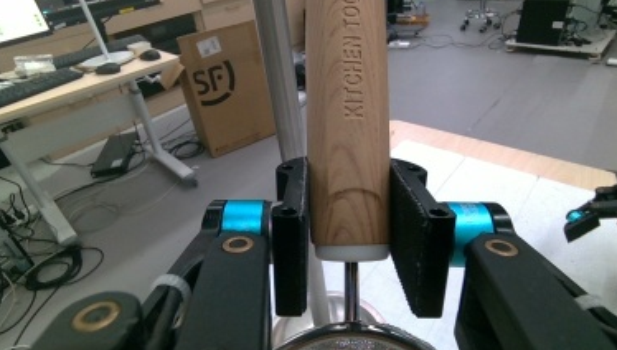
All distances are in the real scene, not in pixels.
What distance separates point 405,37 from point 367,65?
3.822 m

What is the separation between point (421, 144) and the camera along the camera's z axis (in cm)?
72.7

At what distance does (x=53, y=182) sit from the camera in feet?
6.507

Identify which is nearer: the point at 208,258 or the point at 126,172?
the point at 208,258

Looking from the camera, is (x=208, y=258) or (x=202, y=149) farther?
(x=202, y=149)

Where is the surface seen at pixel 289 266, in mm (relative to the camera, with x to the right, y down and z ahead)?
(-4, 21, 81)

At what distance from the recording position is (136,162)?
2.072 meters

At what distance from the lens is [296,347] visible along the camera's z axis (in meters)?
0.089

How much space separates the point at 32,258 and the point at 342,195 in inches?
72.35

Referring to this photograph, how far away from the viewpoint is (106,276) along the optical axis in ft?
4.537

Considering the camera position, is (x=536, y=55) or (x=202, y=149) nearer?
(x=202, y=149)

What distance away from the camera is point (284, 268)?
81mm

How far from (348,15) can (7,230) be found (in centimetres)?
170.7

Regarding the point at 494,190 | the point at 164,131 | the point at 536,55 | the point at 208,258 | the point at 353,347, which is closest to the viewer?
the point at 208,258

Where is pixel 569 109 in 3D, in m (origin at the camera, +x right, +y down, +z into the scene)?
(1.527, -0.381, 2.048)

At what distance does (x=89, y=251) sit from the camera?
4.921 feet

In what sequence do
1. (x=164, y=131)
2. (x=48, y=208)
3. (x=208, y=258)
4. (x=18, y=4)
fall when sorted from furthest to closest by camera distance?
1. (x=164, y=131)
2. (x=48, y=208)
3. (x=18, y=4)
4. (x=208, y=258)

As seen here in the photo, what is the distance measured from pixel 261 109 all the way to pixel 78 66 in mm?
885

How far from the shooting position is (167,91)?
2.594 m

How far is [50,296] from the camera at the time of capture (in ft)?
4.349

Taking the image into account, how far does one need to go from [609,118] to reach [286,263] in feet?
8.262

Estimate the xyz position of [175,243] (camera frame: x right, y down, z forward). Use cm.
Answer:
(-54.9, 28.3, 148.9)

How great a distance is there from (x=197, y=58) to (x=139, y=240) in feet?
2.915
